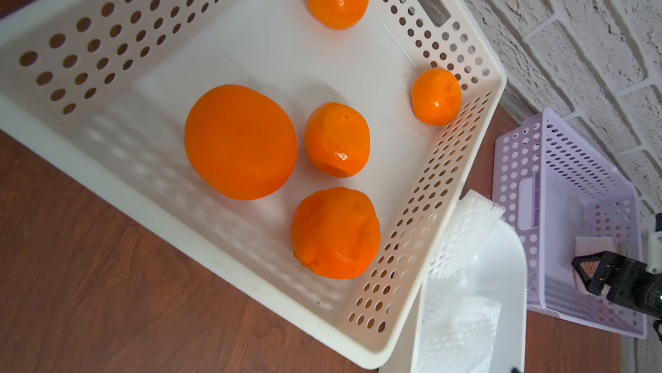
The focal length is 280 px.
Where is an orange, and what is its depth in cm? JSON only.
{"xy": [241, 141], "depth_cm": 18.9}
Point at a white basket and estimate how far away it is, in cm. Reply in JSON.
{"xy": [190, 28], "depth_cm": 22.3}
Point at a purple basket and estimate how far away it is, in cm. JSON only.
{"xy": [566, 195], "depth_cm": 54.6}
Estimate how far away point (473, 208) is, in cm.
25.7
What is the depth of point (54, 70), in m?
0.148
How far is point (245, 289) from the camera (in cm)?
16.1
